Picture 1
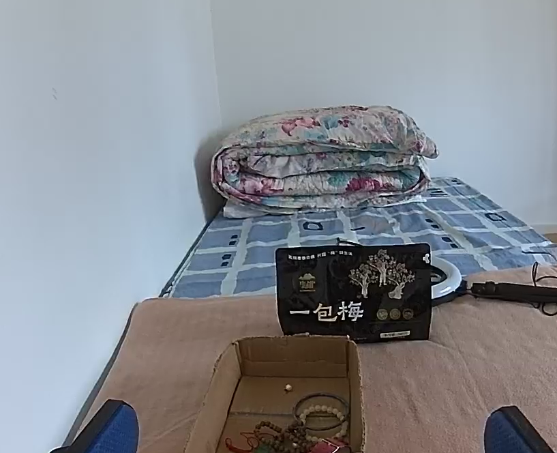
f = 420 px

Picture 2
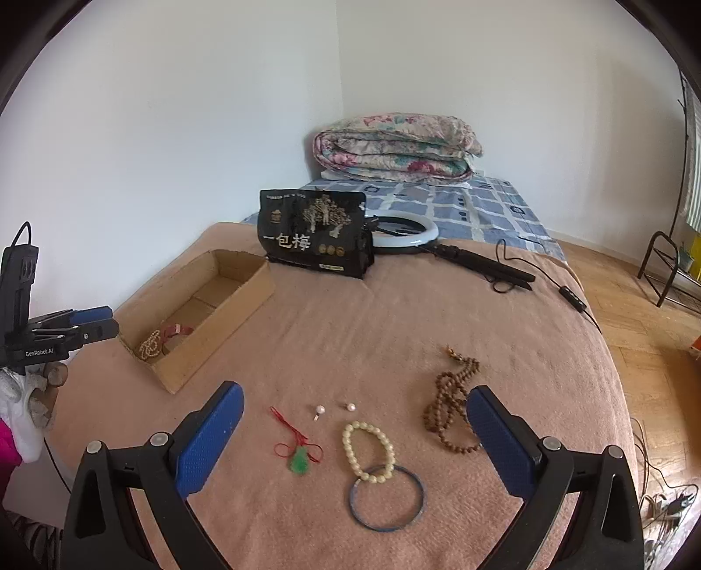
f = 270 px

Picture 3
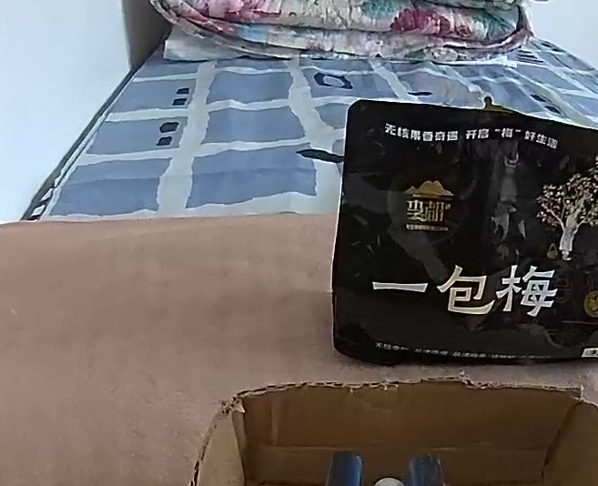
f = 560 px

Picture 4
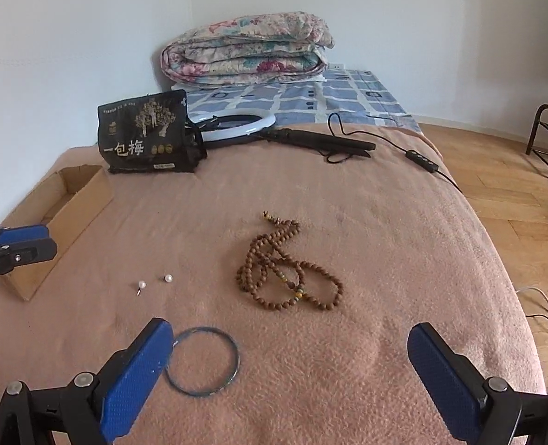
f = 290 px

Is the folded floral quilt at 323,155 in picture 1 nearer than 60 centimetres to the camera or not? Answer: no
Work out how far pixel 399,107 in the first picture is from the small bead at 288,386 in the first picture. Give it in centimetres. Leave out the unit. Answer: 152
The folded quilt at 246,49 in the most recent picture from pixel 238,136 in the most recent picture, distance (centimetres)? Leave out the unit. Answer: 74
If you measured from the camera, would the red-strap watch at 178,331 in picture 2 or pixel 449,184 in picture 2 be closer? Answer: red-strap watch at 178,331 in picture 2
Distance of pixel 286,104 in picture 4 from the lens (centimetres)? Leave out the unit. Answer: 86
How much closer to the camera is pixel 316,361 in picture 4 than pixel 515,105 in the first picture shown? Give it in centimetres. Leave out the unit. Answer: 148
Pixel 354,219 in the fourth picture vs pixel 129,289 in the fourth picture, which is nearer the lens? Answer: pixel 129,289 in the fourth picture
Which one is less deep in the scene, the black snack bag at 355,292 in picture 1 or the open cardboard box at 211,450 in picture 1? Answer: open cardboard box
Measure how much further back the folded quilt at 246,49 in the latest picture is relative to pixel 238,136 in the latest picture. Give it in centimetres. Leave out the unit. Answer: 49
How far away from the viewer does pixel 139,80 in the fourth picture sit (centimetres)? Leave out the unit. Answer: 102
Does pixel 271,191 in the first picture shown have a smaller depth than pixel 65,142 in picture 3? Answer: no
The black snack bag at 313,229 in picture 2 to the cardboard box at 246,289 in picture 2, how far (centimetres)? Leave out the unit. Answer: 17
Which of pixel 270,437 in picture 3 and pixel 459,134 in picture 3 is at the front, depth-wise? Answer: pixel 270,437 in picture 3
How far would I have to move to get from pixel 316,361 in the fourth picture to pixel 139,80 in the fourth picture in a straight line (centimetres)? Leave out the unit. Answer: 124
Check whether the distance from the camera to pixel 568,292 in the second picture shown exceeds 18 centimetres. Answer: yes
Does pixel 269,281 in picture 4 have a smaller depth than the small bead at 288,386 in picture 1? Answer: yes
